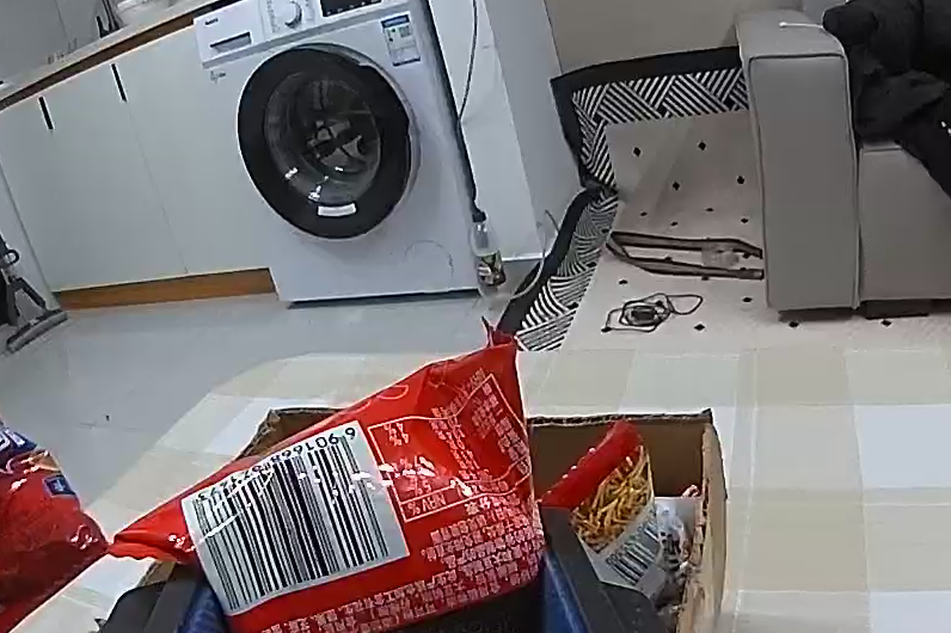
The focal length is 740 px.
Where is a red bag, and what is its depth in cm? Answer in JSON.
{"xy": [391, 514], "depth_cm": 10.2}
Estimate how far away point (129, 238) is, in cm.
255.0
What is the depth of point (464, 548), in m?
0.10
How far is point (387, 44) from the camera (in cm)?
175.6
